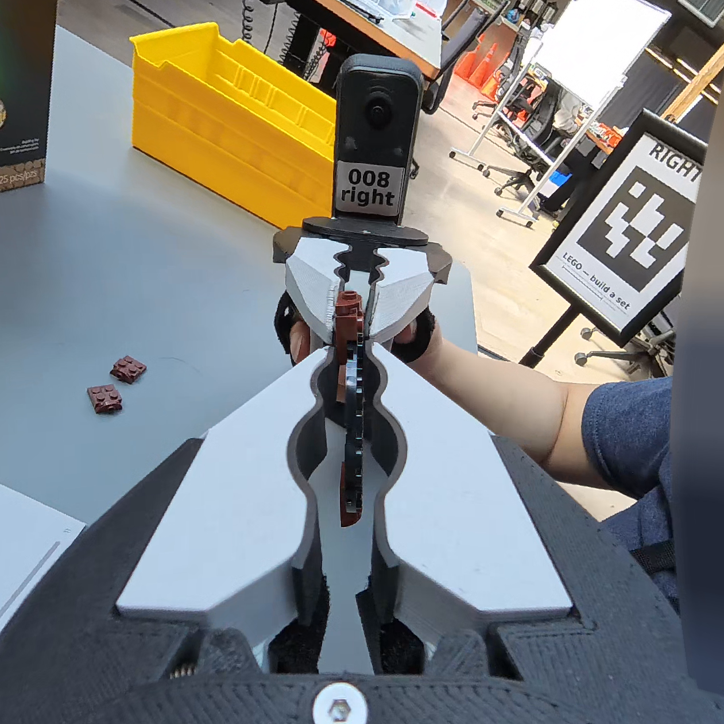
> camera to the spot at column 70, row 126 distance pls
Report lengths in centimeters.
49.3
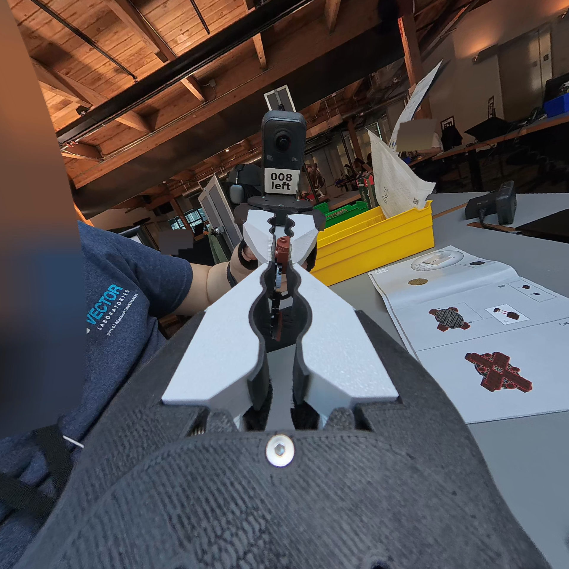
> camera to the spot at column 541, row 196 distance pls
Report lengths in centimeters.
53.9
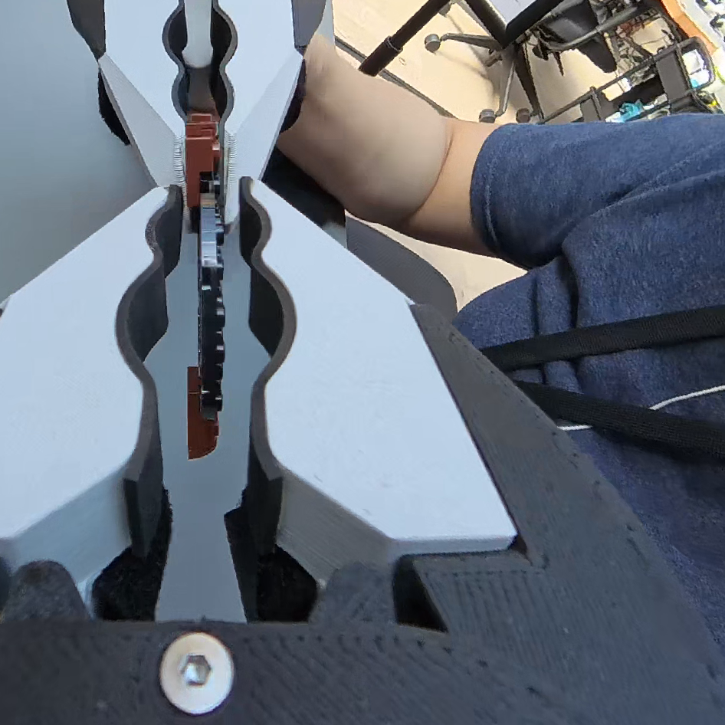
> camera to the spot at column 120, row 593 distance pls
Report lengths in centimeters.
26.0
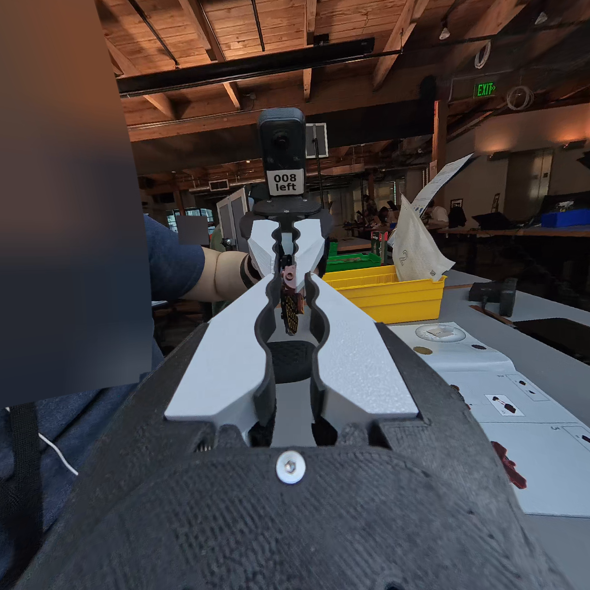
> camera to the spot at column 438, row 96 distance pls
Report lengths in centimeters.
449.2
